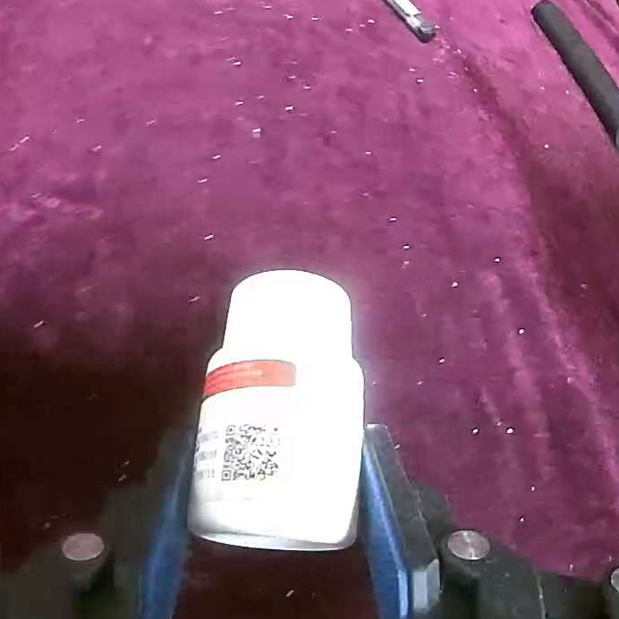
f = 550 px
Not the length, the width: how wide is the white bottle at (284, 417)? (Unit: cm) ~3.1 cm.
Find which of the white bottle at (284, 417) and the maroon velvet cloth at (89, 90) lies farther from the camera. The maroon velvet cloth.
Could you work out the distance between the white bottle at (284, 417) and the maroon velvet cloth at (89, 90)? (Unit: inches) ~5.7 in.
